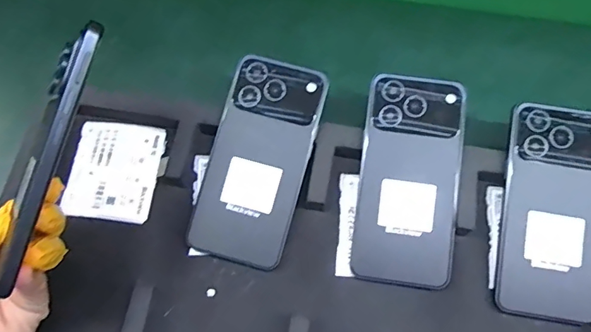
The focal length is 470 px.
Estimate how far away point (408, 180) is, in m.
0.363
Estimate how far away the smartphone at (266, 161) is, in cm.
37.2
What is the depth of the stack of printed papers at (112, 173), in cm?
39.4
